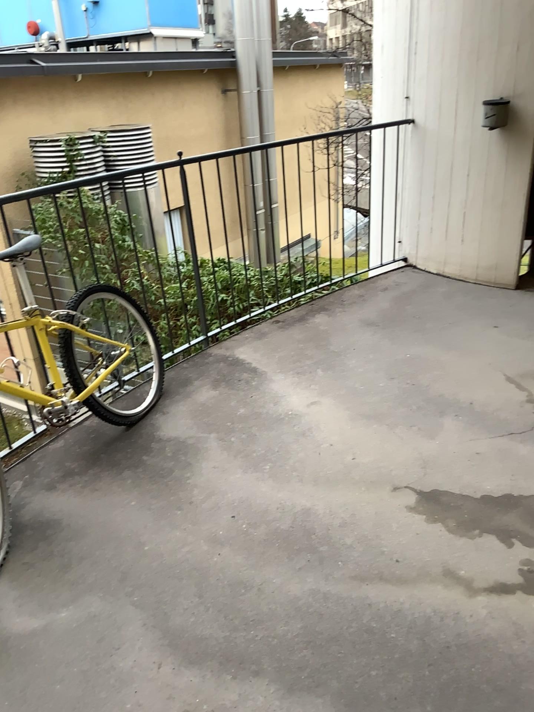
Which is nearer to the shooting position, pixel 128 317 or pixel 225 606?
pixel 225 606

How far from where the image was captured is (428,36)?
12.3 ft

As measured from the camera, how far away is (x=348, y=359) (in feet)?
10.2

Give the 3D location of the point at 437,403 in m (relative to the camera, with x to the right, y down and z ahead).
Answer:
(0.77, 0.25, 2.66)

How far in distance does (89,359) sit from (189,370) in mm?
670

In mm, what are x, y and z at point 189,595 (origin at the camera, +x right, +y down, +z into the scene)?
(-226, 726, 1737)

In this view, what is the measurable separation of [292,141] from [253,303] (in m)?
1.00

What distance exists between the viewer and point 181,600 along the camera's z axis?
172 centimetres

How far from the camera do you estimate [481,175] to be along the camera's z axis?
148 inches

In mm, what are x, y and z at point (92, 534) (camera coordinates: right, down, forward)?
(-587, 626, 1991)

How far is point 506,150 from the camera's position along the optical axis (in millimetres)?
3605

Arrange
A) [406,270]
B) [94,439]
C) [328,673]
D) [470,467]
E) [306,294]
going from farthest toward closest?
[406,270] → [306,294] → [94,439] → [470,467] → [328,673]

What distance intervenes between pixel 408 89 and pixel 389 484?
2953 millimetres

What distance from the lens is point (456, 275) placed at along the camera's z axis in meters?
4.09

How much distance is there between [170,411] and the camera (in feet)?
8.86

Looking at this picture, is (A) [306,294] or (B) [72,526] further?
(A) [306,294]

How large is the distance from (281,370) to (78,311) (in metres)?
1.07

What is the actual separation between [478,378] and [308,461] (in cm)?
105

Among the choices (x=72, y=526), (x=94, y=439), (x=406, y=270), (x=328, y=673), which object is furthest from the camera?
(x=406, y=270)

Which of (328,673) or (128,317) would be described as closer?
(328,673)

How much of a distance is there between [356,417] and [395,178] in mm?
2359

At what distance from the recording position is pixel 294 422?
258 centimetres

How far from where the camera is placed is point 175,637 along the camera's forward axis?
5.27 ft
